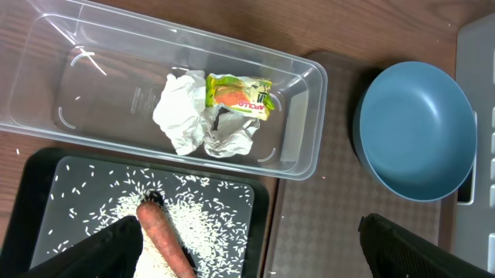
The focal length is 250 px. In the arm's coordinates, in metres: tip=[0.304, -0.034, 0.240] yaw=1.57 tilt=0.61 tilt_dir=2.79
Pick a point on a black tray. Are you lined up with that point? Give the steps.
Black tray: pixel (23, 235)
Where the gripper would land if it went straight down: (206, 184)
Offset right in the image ≈ -0.201 m
Offset up in the image ≈ -0.055 m
Image right, in the arm's axes = (cos(yaw), sin(yaw)) = (cos(1.57), sin(1.57)) = (0.001, 1.000)
Image up, in the arm's axes = (-sin(yaw), cos(yaw)) = (-1.000, 0.001)
Move = offset right × image right + offset up × image up = -0.201 × (0.001, 1.000) + (-0.055) × (-1.000, 0.001) = (0.055, -0.201) m
New position = tip + move = (0.304, -0.034) + (0.055, -0.201) = (0.359, -0.235) m
Length of the move = √(0.055² + (-0.201)²) = 0.208 m
Lined up (within 0.02 m)? 0.208 ≥ 0.02, so no
